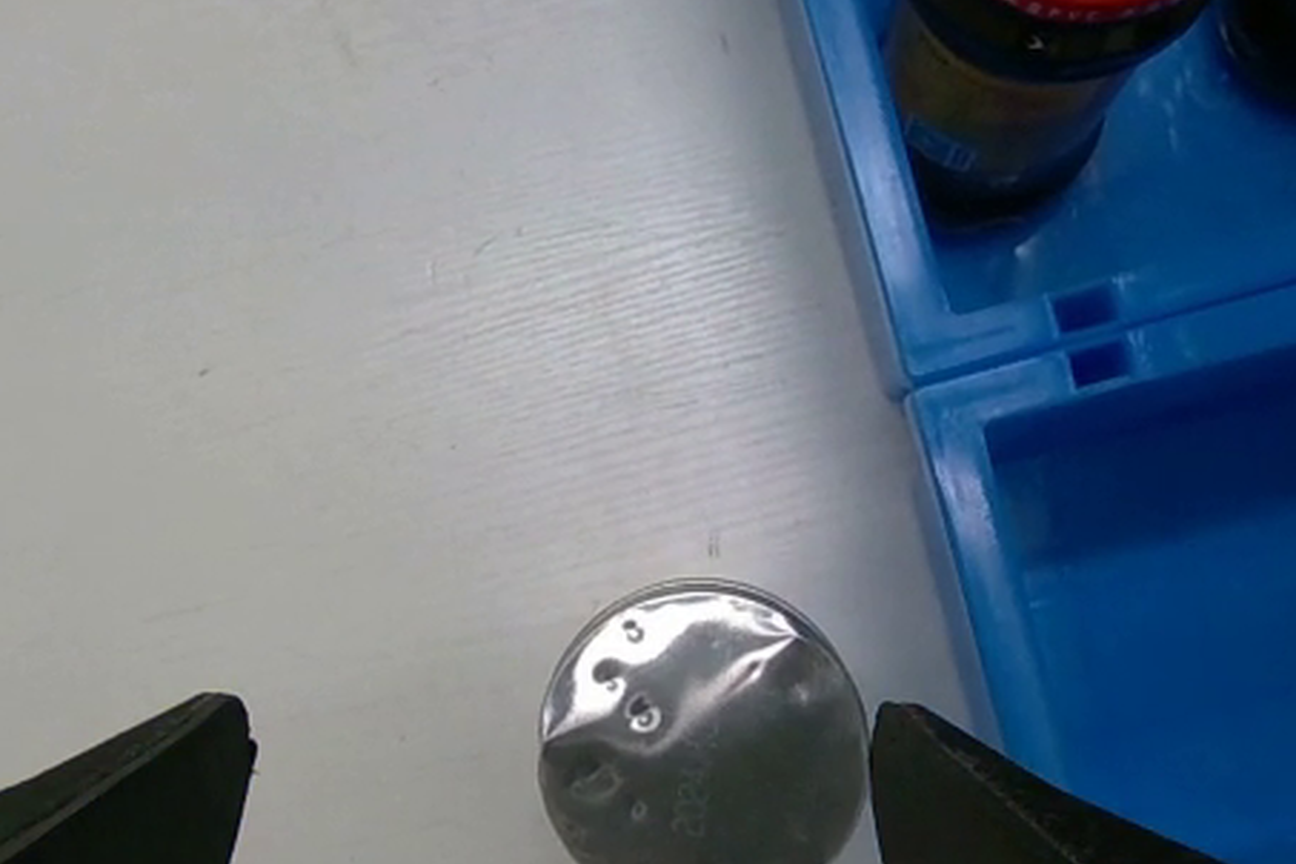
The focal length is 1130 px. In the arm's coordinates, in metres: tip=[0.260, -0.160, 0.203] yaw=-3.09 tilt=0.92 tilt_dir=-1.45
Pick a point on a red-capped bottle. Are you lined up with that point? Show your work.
Red-capped bottle: pixel (1031, 10)
Where the gripper would land if it went straight down: (588, 707)
Offset right in the image ≈ 0.077 m
Offset up in the image ≈ 0.123 m
Image right, in the arm's axes = (cos(yaw), sin(yaw)) = (cos(-3.09), sin(-3.09)) = (-0.999, -0.052)
Image up, in the arm's axes = (-sin(yaw), cos(yaw)) = (0.052, -0.999)
Move = offset right * image right + offset up * image up = 0.077 * (-0.999, -0.052) + 0.123 * (0.052, -0.999) = (-0.071, -0.127) m
New position = tip + move = (0.260, -0.160) + (-0.071, -0.127) = (0.189, -0.287) m
Distance to move = sqrt((-0.071)^2 + (-0.127)^2) = 0.145 m
Lined up (within 0.02 m)? 0.145 >= 0.02, so no
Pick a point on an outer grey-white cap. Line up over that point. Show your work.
Outer grey-white cap: pixel (702, 719)
Where the gripper would land if it went straight down: (588, 707)
Offset right in the image ≈ 0.019 m
Offset up in the image ≈ -0.002 m
Image right, in the arm's axes = (cos(yaw), sin(yaw)) = (cos(-3.09), sin(-3.09)) = (-0.999, -0.052)
Image up, in the arm's axes = (-sin(yaw), cos(yaw)) = (0.052, -0.999)
Move = offset right * image right + offset up * image up = 0.019 * (-0.999, -0.052) + (-0.002) * (0.052, -0.999) = (-0.019, 0.001) m
New position = tip + move = (0.260, -0.160) + (-0.019, 0.001) = (0.241, -0.159) m
Distance to move = sqrt((-0.019)^2 + 0.001^2) = 0.019 m
Lined up before the move (within 0.02 m)? 0.019 < 0.02, so yes
